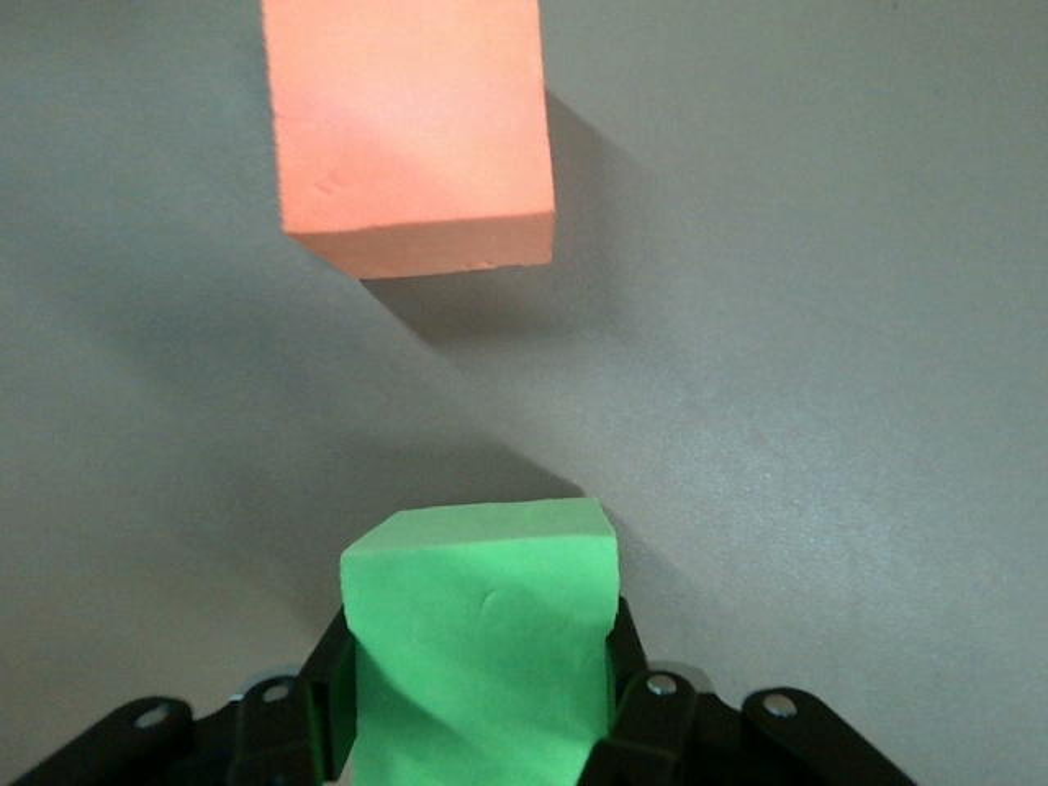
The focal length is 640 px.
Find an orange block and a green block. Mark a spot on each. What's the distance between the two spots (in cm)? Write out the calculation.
Orange block: pixel (410, 102), depth ~ 14.2 cm
Green block: pixel (482, 606), depth ~ 13.3 cm
Offset in the image plane ~ 11.2 cm
Depth offset = 14.2 - 13.3 = 0.9 cm
Distance = sqrt(offset in the image plane**2 + depth offset**2) = sqrt(11.2**2 + 0.9**2) = 11.2 cm
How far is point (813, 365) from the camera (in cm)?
19.6
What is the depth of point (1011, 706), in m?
0.194
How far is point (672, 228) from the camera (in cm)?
19.8
